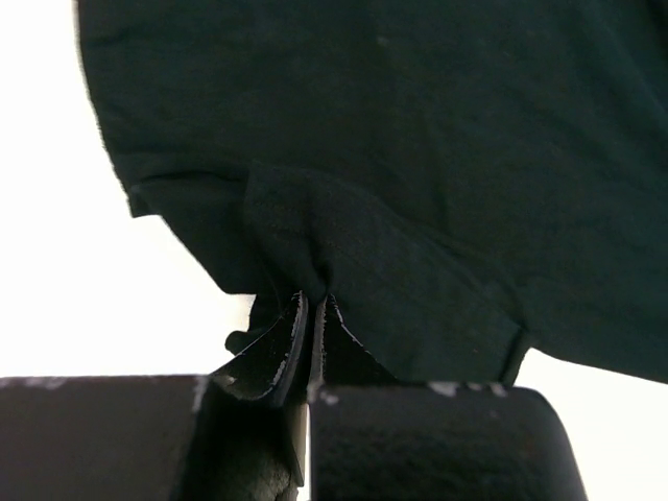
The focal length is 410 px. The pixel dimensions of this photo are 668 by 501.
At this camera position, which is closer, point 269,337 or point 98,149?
point 269,337

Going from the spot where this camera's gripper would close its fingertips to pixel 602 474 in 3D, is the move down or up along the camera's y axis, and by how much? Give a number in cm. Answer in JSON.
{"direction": "down", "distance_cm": 13.9}

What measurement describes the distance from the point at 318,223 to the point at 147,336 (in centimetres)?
10.0

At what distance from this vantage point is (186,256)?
18.6cm

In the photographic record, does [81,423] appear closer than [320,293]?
Yes

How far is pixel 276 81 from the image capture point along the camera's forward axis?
0.163m

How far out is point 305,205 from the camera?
160 millimetres

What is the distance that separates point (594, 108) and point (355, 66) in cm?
12.2

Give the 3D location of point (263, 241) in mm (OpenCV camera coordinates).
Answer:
(-25, -5, 152)

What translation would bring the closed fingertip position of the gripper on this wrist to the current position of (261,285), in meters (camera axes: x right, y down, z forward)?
(-0.024, -0.005, 0.020)

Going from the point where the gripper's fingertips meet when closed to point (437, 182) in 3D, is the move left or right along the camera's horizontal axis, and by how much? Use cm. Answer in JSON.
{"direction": "right", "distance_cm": 5.3}

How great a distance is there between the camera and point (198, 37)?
0.154 meters

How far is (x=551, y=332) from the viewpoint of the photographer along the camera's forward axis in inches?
8.88

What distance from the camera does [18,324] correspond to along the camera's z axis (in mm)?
175

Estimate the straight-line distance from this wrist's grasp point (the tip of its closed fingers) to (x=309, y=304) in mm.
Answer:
19

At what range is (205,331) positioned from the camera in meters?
0.196

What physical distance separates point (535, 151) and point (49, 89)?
0.214 metres

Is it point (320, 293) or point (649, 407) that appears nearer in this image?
point (320, 293)

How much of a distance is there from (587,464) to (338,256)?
0.850 feet

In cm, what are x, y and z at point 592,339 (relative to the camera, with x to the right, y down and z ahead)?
(14.9, 4.8, 23.3)

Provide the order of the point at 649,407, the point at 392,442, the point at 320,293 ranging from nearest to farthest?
the point at 392,442 → the point at 320,293 → the point at 649,407

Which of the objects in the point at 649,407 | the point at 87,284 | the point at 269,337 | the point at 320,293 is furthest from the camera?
the point at 649,407

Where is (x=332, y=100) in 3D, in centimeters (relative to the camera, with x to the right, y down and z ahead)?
(0.0, -6.3, 16.8)

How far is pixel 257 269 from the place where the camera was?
167mm

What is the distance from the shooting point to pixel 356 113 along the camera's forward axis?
0.562 ft

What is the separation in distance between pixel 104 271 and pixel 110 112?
0.224 ft

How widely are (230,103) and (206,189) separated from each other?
0.114 feet
